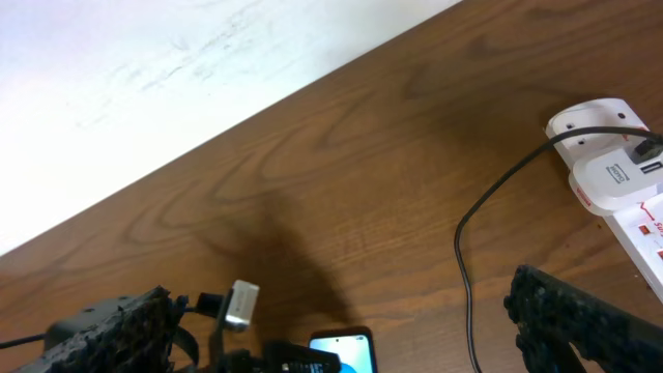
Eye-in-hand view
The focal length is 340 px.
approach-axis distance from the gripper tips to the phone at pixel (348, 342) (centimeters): 18.8
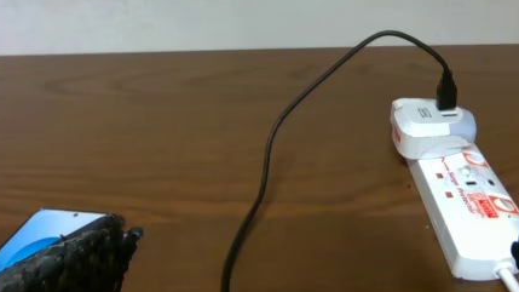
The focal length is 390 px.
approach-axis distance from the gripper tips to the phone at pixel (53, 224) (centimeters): 16.9
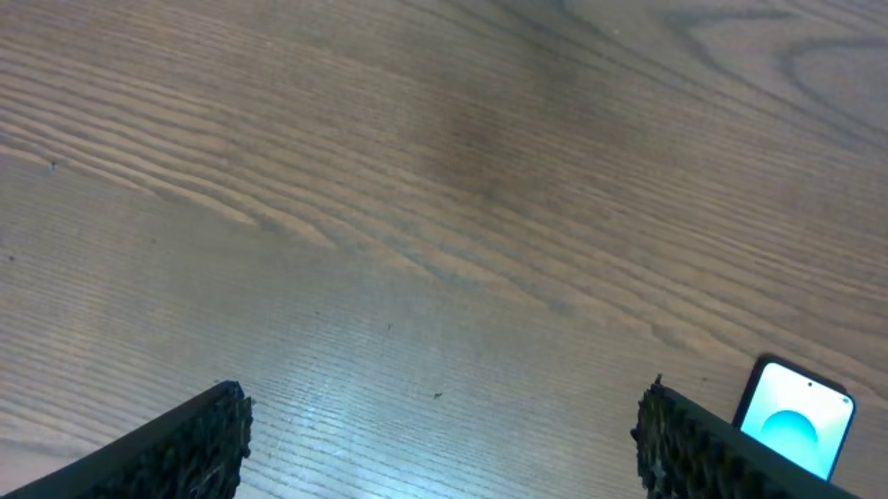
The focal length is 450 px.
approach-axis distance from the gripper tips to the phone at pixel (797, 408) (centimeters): 17.1
